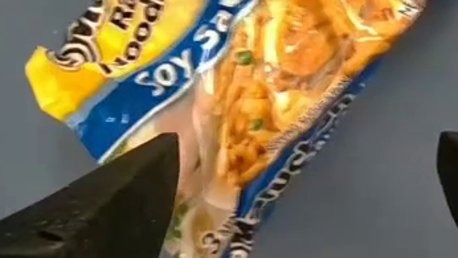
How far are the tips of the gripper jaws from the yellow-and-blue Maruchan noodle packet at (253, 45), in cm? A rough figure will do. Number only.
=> 3
